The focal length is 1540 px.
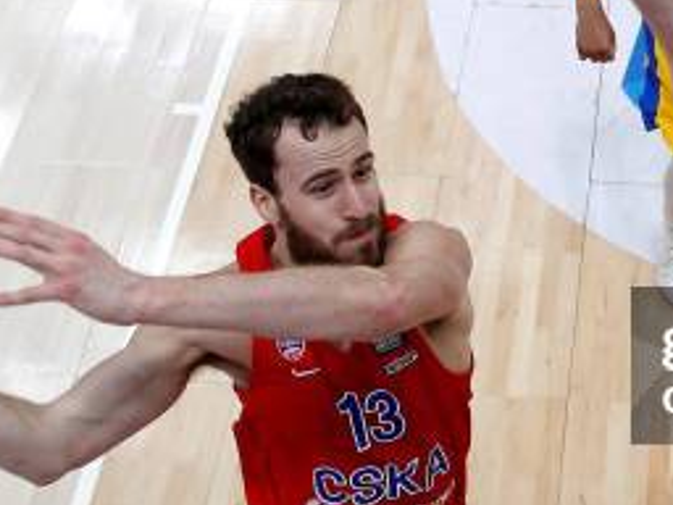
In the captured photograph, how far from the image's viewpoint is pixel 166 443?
4784mm

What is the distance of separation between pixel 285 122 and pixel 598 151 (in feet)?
8.73

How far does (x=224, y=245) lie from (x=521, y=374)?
1146 mm

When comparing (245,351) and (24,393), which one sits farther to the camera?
(24,393)

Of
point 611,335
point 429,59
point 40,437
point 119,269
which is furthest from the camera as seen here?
point 429,59

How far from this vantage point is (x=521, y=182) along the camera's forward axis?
212 inches

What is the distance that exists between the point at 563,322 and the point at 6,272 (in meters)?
1.89

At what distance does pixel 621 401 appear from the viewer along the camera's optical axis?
4.74 meters

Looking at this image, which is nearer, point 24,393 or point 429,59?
point 24,393

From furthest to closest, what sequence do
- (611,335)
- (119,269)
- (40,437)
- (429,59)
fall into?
1. (429,59)
2. (611,335)
3. (40,437)
4. (119,269)

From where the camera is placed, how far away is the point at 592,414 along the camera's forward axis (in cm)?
469

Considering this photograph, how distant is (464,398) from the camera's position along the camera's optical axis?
320 cm

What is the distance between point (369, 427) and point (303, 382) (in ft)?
0.54

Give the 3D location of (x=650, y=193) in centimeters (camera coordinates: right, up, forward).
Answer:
(109, 20, 529)

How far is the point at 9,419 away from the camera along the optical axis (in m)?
2.94

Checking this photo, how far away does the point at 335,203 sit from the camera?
2.99 metres

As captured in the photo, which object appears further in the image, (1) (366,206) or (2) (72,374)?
(2) (72,374)

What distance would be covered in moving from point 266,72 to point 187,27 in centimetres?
46

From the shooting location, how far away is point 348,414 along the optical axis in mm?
3123

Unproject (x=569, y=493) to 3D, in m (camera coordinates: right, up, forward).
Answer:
(0.68, -0.70, 4.49)

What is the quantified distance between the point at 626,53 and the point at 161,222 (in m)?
1.84

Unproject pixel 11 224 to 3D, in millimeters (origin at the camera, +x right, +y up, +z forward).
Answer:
(-500, 44, 2456)

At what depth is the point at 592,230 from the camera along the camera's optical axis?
5198mm
